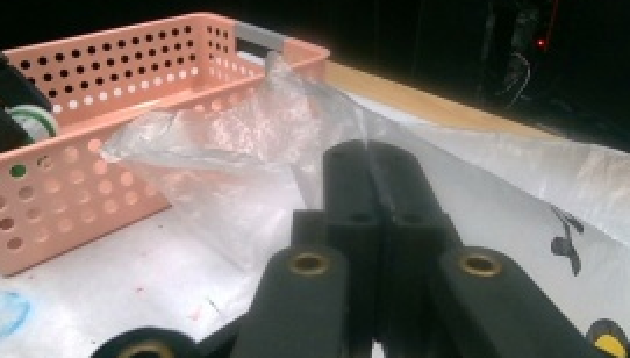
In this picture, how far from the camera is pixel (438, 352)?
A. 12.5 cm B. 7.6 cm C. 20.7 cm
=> B
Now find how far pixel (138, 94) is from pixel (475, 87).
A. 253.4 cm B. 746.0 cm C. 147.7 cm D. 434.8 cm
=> C
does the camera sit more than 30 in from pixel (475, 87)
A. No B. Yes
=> B
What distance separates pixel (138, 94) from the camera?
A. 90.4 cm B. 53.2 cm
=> B
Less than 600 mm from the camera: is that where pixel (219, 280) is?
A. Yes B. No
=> A
